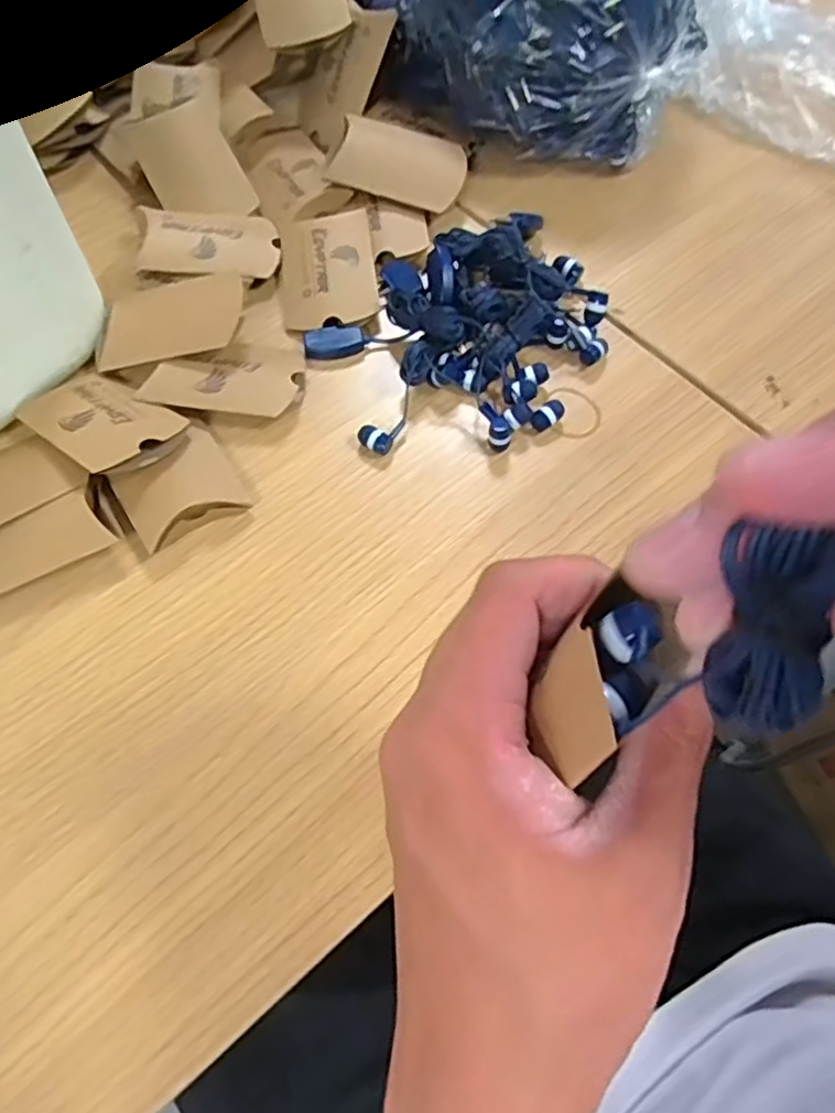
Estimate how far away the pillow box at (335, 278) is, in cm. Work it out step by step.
Edge pixels: (327, 215), (346, 324)
Real size ≈ 6.7 cm
Apparent size = sqrt((346 - 327)^2 + (324 - 215)^2) = 111 px
Focal length ≈ 700 px
Depth = focal length * real size / apparent size = 700 * 6.7 / 111 = 42.3 cm
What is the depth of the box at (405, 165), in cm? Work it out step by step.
Edge pixels: (337, 146), (463, 185)
Real size ≈ 8.6 cm
Apparent size = sqrt((463 - 337)^2 + (185 - 146)^2) = 132 px
Depth = focal length * real size / apparent size = 700 * 8.6 / 132 = 45.6 cm
